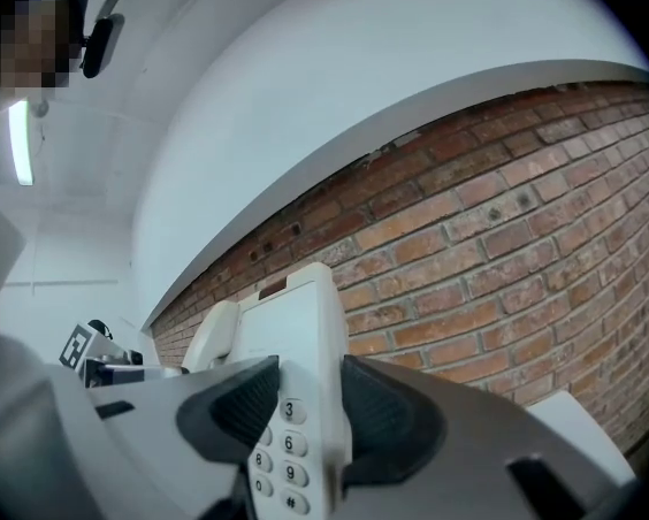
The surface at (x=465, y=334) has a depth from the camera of 11.6 inches.
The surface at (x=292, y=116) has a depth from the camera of 13.7 inches.
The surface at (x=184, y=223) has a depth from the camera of 22.5 inches.
